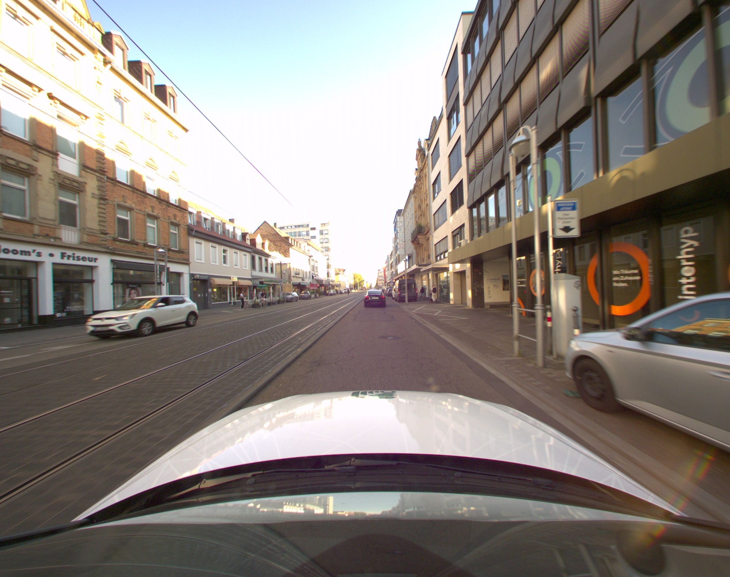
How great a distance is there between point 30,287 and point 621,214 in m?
25.2

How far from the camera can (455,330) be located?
29.9 feet

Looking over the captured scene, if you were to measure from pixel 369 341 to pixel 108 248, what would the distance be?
19.2m

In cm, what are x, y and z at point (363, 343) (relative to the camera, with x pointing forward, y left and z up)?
(762, 19, -154)

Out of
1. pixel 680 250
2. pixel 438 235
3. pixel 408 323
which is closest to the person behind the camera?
pixel 680 250

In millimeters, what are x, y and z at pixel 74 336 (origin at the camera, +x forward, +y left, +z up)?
(11508, 12441, -2066)

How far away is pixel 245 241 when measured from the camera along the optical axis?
123 ft

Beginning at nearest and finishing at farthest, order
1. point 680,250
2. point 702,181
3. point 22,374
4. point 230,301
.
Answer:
point 702,181
point 22,374
point 680,250
point 230,301

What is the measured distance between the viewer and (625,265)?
7.64 metres

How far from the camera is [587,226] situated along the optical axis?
7608 mm

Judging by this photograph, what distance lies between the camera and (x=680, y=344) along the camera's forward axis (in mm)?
2352

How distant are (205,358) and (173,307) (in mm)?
7879

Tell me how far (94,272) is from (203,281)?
10.8 m

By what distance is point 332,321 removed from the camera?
1222 cm

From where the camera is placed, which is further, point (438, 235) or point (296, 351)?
point (438, 235)

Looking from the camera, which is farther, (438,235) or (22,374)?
(438,235)

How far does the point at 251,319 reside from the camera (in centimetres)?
1453

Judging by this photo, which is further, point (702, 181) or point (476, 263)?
point (476, 263)

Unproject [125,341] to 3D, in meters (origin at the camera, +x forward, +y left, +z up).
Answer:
(9.42, 8.45, -1.86)

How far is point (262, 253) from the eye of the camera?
1589 inches

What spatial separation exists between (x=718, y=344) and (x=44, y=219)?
896 inches

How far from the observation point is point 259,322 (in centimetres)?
1276

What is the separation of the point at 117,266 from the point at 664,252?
84.2ft
